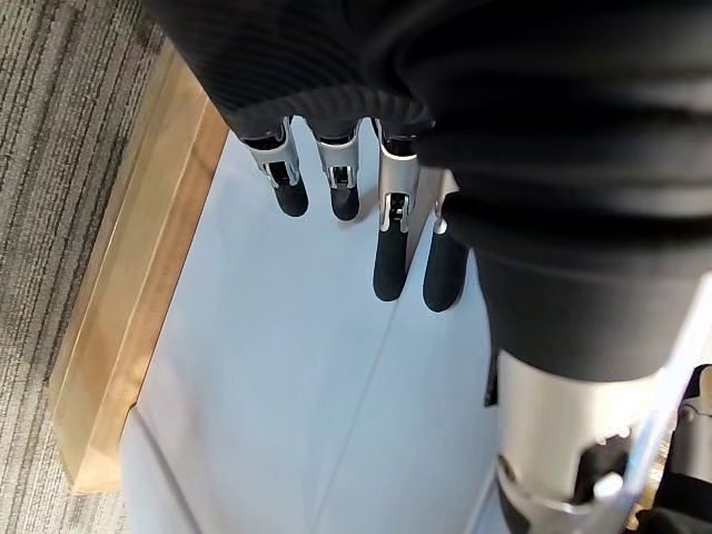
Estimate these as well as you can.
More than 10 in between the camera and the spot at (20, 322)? Yep
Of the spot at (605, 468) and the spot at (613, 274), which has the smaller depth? The spot at (613, 274)
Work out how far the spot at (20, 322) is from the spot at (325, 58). Around 20.8 in
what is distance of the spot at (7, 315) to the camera Around 15.6 in
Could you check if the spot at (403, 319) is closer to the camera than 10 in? Yep
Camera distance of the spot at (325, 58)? Around 2.5 in
